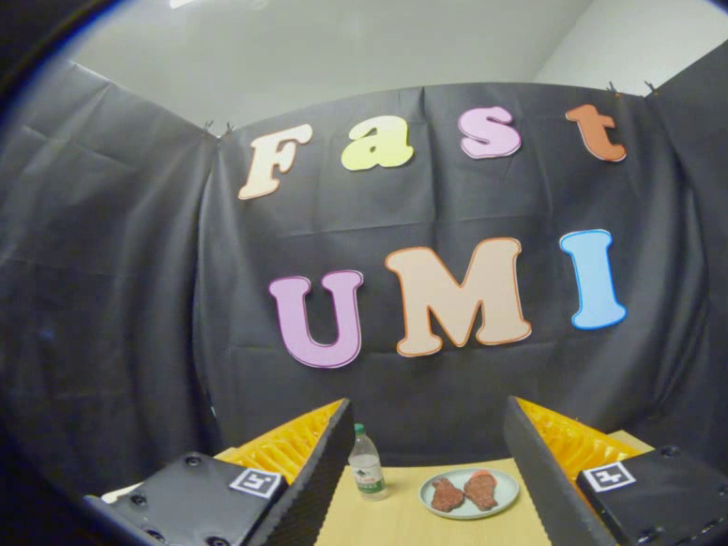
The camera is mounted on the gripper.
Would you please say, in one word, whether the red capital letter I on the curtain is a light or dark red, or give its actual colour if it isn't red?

Blue

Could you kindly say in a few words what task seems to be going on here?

Likely reaching for tabletop items

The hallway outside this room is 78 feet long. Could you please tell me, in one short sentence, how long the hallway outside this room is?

The hallway is 78 feet long.

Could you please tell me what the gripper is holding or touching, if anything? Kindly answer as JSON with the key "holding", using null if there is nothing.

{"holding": null}

Checking: how far is the small round pale-green plate at pixel (510,495) from point (493,308)?

54.0 cm

